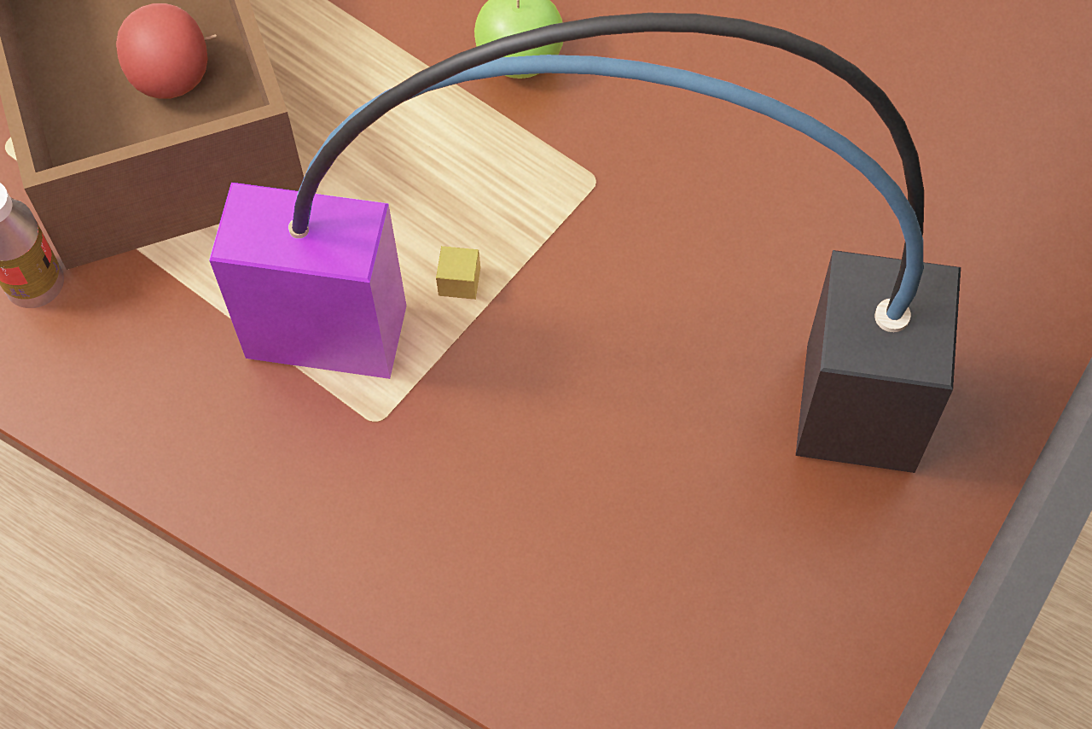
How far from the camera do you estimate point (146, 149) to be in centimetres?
128.2

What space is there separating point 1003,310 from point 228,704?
3.105 ft

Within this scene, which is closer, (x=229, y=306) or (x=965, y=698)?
(x=965, y=698)

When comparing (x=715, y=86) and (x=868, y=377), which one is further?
(x=868, y=377)

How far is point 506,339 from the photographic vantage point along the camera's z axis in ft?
4.414

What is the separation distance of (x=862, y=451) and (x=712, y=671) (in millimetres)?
196

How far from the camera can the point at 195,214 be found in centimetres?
137.0

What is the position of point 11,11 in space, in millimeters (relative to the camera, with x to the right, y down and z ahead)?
(-457, -302, 1482)

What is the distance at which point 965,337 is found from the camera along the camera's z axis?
1.341 meters

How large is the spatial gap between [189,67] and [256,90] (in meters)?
0.068

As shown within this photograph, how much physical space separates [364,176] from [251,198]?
7.99 inches

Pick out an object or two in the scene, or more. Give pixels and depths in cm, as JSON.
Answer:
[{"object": "block", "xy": [458, 272], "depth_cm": 133.6}]

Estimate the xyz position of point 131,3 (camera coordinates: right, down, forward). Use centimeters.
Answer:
(-35.6, -31.0, 148.8)

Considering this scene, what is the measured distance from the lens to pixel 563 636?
1.238 m

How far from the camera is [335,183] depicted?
140.9cm

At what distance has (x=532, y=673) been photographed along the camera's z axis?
48.28 inches

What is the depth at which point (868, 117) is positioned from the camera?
4.702ft

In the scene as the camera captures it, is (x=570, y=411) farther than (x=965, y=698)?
Yes
